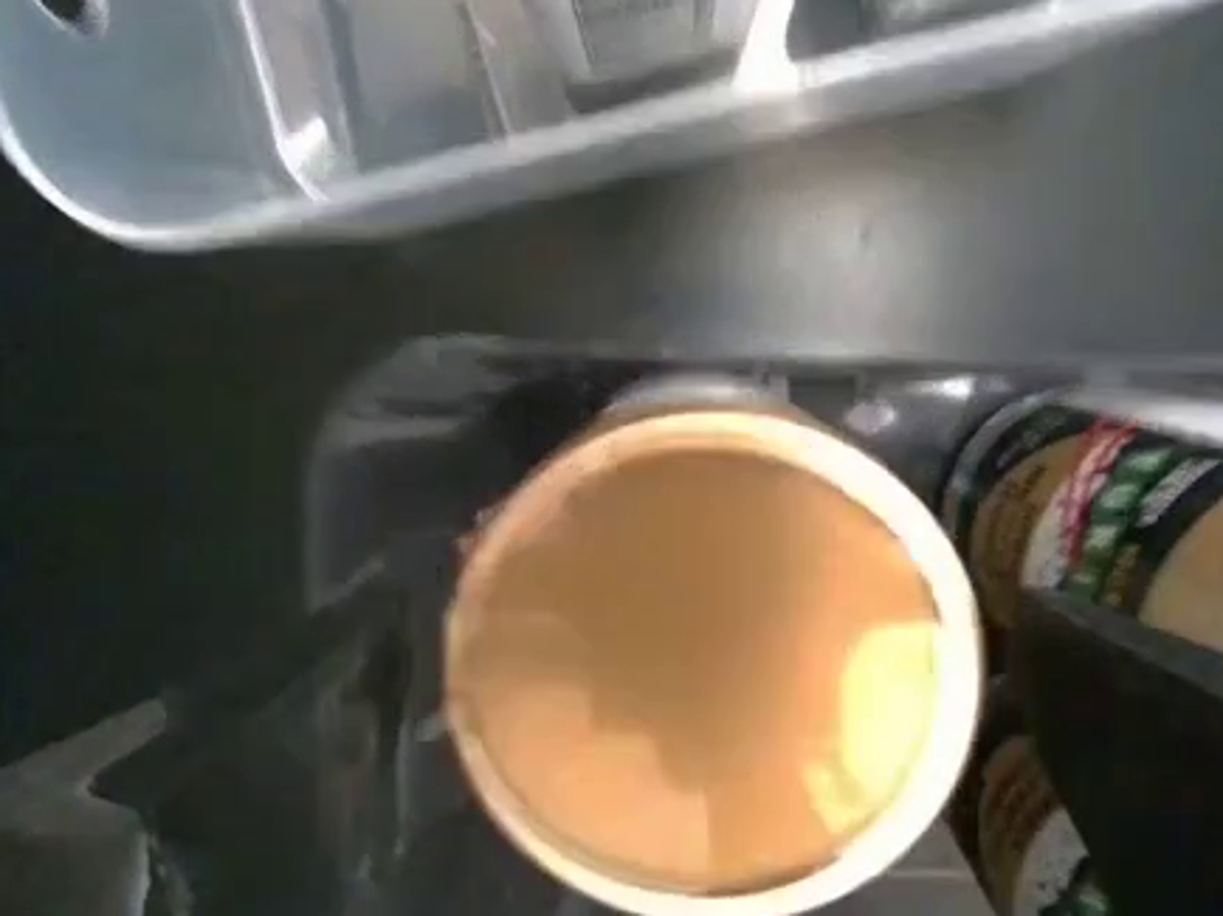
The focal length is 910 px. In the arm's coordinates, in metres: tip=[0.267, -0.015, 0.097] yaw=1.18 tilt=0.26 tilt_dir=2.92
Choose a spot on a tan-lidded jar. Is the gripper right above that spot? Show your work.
Tan-lidded jar: pixel (700, 666)
Spot straight below the gripper: (714, 618)
Error right in the image ≈ -0.003 m
Error up in the image ≈ -0.001 m
Image right, in the arm's axes = (cos(yaw), sin(yaw)) = (cos(1.18), sin(1.18)) = (0.381, 0.925)
Image up, in the arm's axes = (-sin(yaw), cos(yaw)) = (-0.925, 0.381)
Move = error right × image right + error up × image up = -0.003 × (0.381, 0.925) + (-0.001) × (-0.925, 0.381) = (0.000, -0.003) m
New position = tip + move = (0.267, -0.015) + (0.000, -0.003) = (0.267, -0.018) m
Length of the move = √(0.000² + (-0.003)²) = 0.003 m
Lined up (within 0.02 m)? 0.003 < 0.02, so yes
